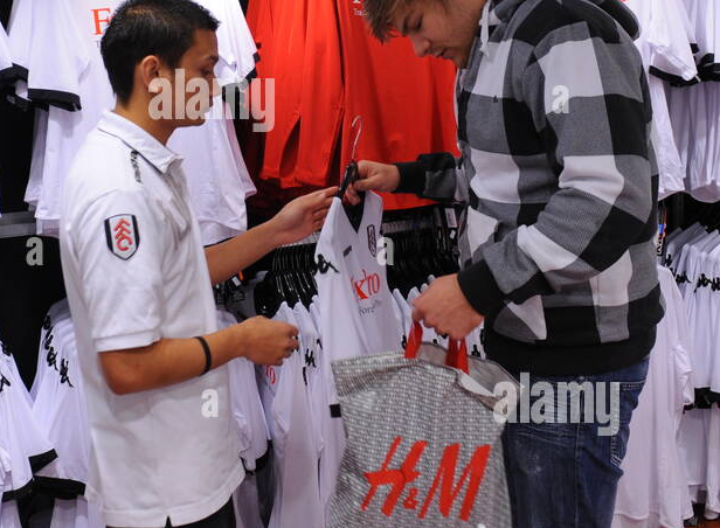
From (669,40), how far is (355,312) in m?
1.48

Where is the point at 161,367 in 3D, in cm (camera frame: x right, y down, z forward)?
(-39, 21, 199)

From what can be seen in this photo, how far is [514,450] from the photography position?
88.3 inches

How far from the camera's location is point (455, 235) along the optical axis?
3578 millimetres

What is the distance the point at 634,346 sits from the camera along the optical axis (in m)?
2.24

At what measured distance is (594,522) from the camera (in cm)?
226

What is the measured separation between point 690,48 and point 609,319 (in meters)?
1.87

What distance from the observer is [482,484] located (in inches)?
87.1

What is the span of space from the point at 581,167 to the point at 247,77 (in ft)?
5.01

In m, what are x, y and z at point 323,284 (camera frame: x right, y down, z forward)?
(-0.12, 0.06, 3.25)

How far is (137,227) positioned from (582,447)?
102 centimetres

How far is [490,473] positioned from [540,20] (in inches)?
36.9

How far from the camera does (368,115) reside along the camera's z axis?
10.7 feet

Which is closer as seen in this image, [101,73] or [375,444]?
[375,444]

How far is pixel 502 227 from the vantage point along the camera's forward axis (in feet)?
7.17

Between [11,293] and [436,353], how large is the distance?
1931 millimetres

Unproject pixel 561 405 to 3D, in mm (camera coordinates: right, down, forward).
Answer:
(403, 284, 2182)

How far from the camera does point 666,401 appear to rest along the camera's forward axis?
3823 millimetres

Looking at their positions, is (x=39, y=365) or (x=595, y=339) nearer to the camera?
(x=595, y=339)

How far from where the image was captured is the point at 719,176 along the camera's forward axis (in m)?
3.86

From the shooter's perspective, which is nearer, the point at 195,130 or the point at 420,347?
the point at 420,347
